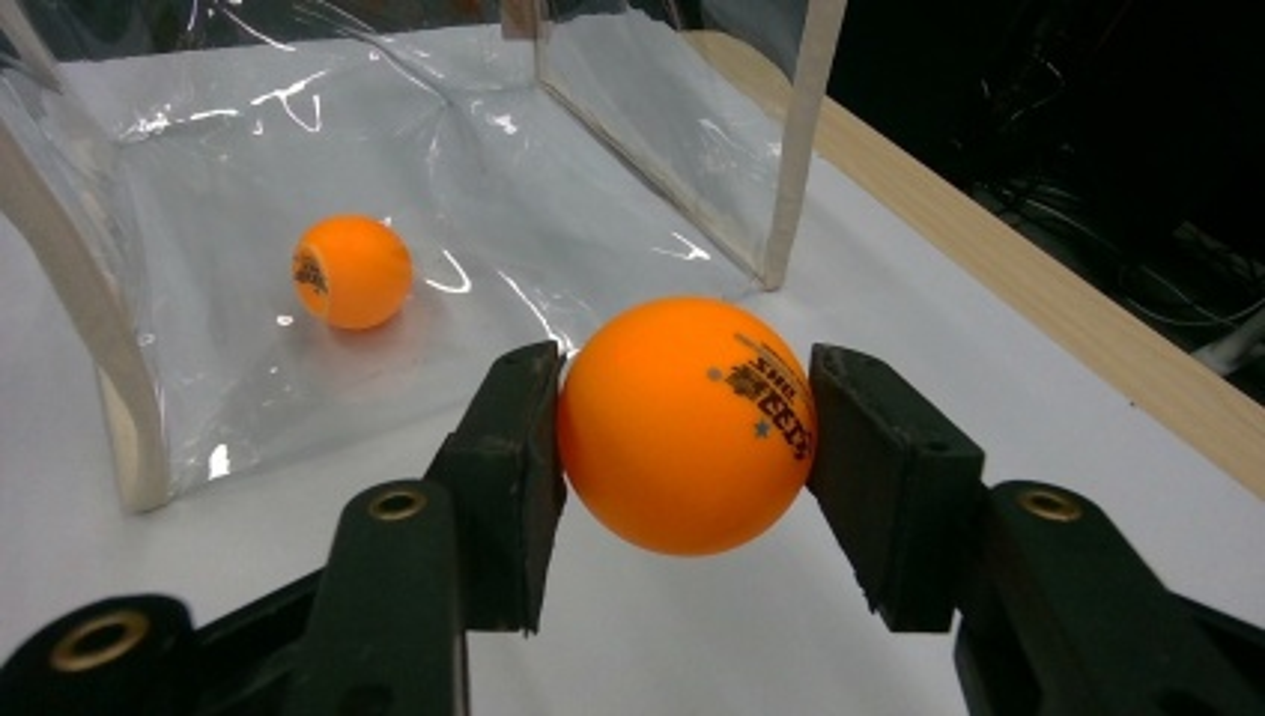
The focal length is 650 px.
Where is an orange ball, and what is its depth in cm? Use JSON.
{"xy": [350, 264], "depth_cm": 21.7}
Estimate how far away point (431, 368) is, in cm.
23.2
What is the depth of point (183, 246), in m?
0.254
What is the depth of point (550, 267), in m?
0.277
